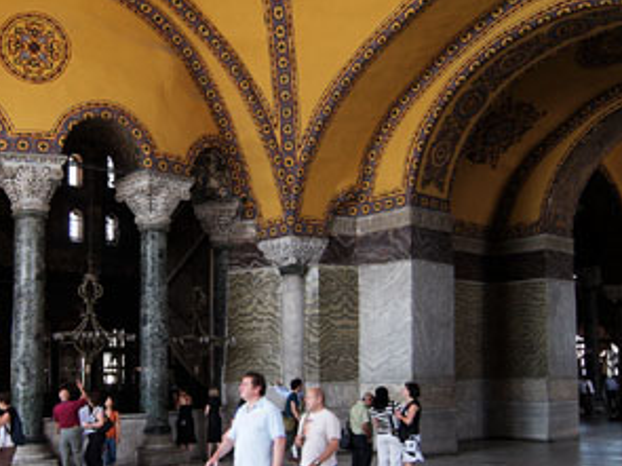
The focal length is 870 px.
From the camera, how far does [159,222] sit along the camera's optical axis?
1214 centimetres

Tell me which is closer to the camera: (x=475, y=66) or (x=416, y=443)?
(x=416, y=443)

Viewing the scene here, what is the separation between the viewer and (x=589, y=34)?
461 inches

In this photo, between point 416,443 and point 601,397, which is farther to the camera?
point 601,397

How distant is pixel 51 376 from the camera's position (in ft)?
56.4

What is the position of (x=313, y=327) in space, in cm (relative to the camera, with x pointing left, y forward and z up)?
(-1, 1278, -138)

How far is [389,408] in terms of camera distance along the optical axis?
914cm

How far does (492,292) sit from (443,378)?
3.26 m

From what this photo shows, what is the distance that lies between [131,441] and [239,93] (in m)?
5.02

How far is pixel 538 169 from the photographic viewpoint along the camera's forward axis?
50.4 feet

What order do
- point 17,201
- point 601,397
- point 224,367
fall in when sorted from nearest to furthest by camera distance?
point 17,201 → point 224,367 → point 601,397

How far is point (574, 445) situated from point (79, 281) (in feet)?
32.5

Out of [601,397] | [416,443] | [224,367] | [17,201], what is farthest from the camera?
[601,397]

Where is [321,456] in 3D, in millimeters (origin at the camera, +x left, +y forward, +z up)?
(-65, 5964, -1518)

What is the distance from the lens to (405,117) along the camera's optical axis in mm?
12606

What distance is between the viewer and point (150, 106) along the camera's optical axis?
39.3 feet

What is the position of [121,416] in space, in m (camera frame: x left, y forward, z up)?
(2.64, 11.92, -2.56)

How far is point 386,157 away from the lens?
1288cm

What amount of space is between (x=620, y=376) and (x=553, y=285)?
6.78 m

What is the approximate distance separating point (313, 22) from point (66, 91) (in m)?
3.34

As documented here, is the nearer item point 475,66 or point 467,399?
point 475,66

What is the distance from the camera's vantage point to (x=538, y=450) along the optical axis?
13413mm

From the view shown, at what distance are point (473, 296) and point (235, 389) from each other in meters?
4.55
